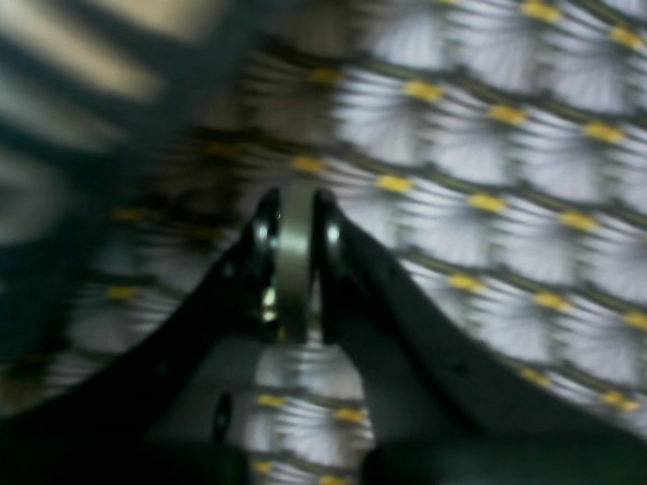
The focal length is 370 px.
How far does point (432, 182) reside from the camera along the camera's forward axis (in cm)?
11.2

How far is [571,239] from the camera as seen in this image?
0.114 m

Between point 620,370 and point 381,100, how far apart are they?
0.375 ft

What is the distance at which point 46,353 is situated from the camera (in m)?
0.124

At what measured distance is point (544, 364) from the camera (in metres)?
0.121

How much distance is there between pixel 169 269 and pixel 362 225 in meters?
0.064

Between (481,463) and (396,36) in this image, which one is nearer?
(481,463)

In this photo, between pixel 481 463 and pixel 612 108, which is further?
pixel 612 108

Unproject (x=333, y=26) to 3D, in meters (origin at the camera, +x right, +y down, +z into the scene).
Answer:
(0.003, -0.061, 0.105)

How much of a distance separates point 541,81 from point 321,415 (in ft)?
0.405

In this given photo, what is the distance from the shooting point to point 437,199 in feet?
0.369

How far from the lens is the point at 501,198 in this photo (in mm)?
112

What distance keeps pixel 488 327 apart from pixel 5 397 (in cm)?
16.9

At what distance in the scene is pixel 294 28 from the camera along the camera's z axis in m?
0.105

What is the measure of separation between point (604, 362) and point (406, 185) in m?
0.086

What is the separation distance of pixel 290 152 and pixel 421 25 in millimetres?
51

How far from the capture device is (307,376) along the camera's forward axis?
0.124 meters

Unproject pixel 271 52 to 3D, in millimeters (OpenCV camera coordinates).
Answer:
(-15, -55, 106)

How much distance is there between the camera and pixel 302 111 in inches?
4.29

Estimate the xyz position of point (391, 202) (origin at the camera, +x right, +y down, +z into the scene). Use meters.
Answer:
(0.021, -0.012, 0.113)

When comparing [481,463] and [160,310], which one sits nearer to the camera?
[481,463]
